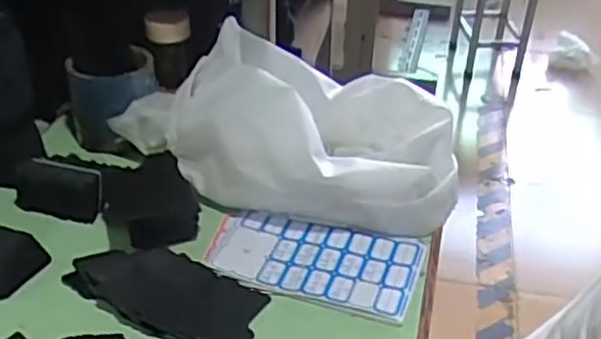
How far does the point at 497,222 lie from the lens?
199.8 cm

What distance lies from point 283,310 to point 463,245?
4.812ft

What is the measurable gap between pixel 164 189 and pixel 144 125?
0.399ft

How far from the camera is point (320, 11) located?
1.332 metres

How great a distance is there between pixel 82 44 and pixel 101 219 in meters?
0.255

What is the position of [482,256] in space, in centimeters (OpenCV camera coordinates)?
(49.0, 23.6, 189.8)

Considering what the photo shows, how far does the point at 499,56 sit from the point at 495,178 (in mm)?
699

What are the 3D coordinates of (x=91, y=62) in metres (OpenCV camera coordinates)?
(-0.267, -0.134, 0.915)

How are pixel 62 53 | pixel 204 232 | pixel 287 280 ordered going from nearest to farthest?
pixel 287 280
pixel 204 232
pixel 62 53

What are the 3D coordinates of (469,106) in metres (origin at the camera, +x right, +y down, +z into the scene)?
(0.626, -0.231, 2.670)

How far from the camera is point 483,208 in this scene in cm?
207.3

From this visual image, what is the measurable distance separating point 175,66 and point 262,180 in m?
0.305

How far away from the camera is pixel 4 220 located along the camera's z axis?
0.742 m

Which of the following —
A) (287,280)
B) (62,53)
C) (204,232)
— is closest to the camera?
(287,280)

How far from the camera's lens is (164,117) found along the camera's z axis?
866 mm

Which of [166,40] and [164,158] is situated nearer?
[164,158]

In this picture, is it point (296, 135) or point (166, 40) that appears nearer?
point (296, 135)

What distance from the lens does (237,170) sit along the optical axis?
768 millimetres

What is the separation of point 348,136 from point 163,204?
0.253 metres

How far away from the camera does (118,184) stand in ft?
2.567

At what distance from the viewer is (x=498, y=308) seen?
5.905 feet

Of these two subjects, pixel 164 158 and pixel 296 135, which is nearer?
pixel 296 135

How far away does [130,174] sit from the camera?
814 millimetres
